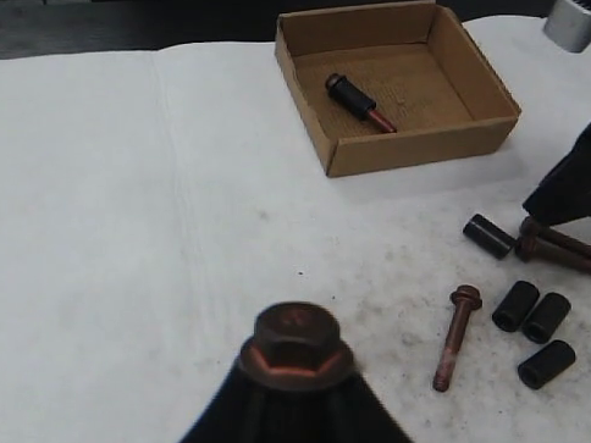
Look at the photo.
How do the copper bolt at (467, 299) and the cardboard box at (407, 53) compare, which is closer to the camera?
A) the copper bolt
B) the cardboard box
A
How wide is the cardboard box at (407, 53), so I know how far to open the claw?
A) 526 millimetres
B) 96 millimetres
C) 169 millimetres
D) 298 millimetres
C
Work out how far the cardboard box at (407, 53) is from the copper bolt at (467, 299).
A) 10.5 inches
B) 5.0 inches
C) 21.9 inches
A
